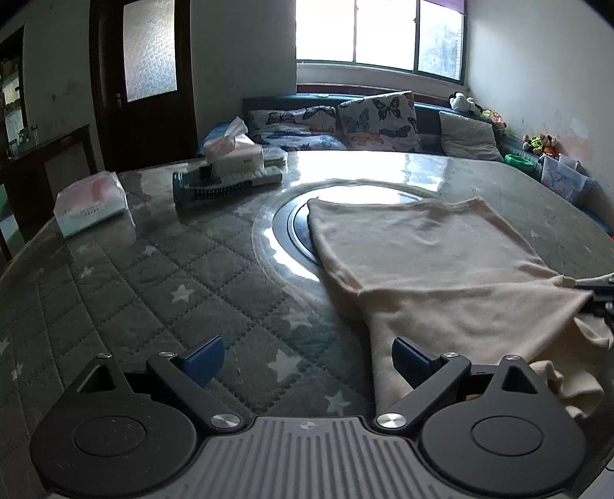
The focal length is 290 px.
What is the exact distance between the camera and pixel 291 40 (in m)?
1.60

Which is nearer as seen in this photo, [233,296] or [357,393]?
[357,393]

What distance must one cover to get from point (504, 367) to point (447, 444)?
0.160ft

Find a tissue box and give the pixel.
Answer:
[234,152]

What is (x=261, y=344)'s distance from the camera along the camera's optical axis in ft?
0.65

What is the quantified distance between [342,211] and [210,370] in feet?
0.93

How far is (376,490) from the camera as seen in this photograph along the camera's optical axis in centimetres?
3.9

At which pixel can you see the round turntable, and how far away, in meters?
[284, 246], 0.302 meters

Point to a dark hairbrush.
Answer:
[215, 188]

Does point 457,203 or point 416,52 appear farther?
point 416,52

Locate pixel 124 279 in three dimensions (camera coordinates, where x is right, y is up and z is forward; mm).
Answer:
(-190, -10, 250)

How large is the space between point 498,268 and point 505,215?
0.621 feet

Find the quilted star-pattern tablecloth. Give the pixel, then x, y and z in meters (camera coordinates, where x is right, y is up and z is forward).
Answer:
(161, 292), at (-0.136, -0.020, 0.237)

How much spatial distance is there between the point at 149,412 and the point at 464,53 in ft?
12.68

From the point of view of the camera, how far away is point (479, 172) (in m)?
0.57

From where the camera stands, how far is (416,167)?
0.55 metres

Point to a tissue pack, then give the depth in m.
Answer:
[90,202], 0.326 m

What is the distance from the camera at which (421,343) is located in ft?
0.62

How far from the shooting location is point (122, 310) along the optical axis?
0.711 feet

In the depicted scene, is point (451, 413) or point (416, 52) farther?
point (416, 52)

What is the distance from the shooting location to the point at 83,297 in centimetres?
22.5

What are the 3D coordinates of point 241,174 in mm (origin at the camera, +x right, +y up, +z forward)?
(-108, 153, 431)
